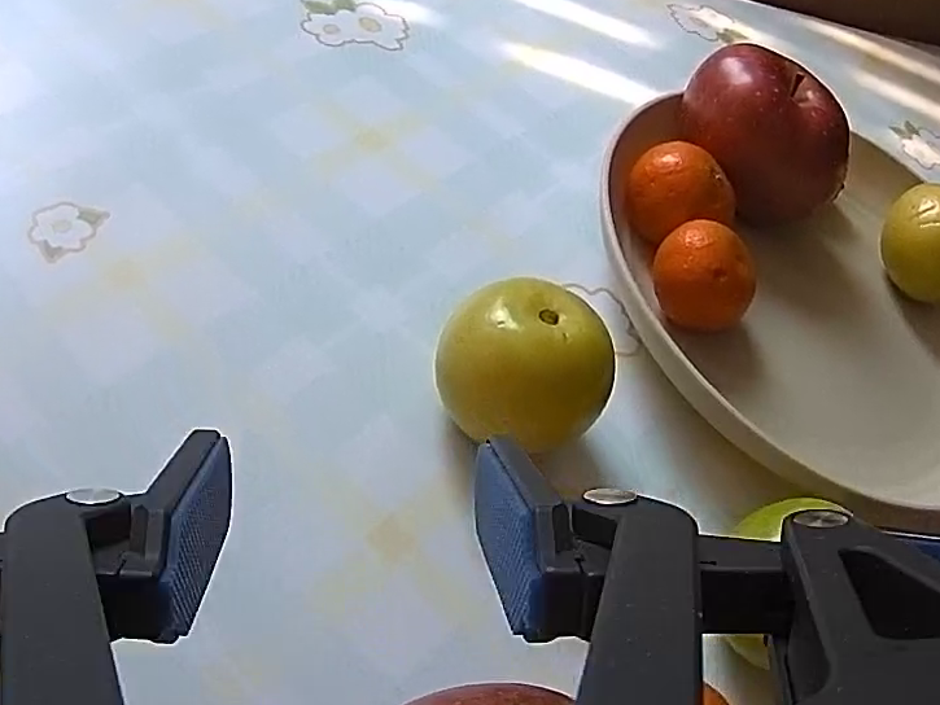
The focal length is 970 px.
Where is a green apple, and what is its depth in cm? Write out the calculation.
Pixel: (528, 363)
Edge pixels: (438, 344), (612, 383)
Size in pixels = sqrt((612 - 438)^2 + (383 - 344)^2) = 178 px
Physical size: about 4.7 cm
Distance from the camera = focal length * physical size / size in pixels = 970 * 4.7 / 178 = 25.6 cm
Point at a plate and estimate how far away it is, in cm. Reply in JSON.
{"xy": [852, 386], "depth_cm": 30.5}
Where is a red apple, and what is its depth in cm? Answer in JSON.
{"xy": [757, 112], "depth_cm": 31.6}
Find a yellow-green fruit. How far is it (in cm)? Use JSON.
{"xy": [938, 240], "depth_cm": 32.1}
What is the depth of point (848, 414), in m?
0.30
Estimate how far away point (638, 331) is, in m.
0.28
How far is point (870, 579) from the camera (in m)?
0.08
